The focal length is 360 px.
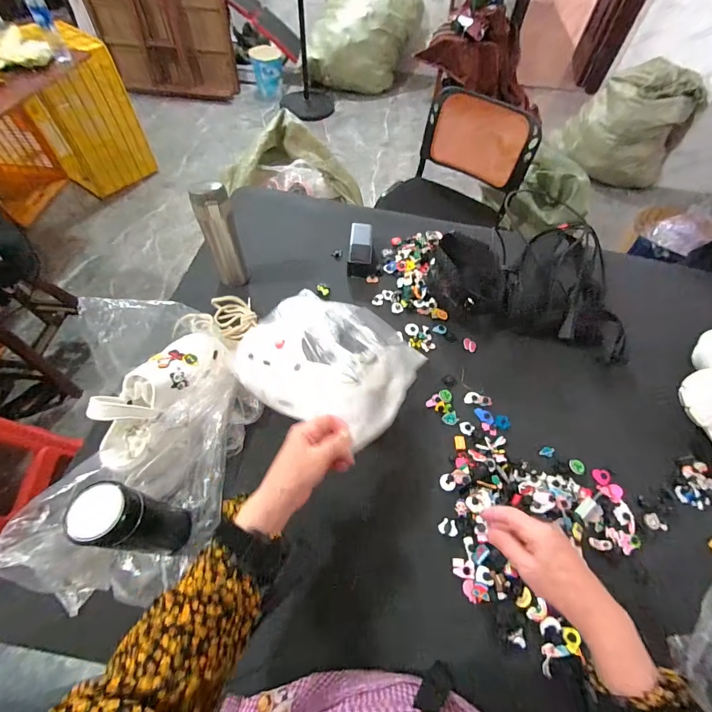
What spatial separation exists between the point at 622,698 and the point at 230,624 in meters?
0.345

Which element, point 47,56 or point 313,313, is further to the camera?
point 47,56

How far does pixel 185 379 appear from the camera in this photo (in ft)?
1.922

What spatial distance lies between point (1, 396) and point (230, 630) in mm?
1676

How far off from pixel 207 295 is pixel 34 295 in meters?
1.122

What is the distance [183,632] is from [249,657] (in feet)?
0.693

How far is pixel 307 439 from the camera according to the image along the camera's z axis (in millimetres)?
417

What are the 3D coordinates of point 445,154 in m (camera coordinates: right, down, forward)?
(0.528, -1.186, 2.078)

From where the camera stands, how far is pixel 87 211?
2.068 meters

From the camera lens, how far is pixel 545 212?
64.18 inches

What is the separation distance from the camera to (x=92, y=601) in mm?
602

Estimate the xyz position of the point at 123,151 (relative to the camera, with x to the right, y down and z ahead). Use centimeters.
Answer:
(-132.8, -117.4, 207.2)

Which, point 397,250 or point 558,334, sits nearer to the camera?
point 558,334

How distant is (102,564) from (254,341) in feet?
1.304

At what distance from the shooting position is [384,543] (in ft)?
1.862

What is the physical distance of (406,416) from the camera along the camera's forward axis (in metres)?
0.669

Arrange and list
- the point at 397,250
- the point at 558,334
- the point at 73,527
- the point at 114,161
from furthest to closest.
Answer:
the point at 114,161, the point at 397,250, the point at 558,334, the point at 73,527

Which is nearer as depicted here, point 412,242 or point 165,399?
point 165,399

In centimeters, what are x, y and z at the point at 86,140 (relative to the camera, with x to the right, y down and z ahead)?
(-139.7, -112.6, 188.8)

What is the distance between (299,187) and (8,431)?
1177mm

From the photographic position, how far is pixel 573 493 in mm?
600

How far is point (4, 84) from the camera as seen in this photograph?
1477 mm

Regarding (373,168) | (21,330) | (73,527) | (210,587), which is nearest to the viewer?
(210,587)
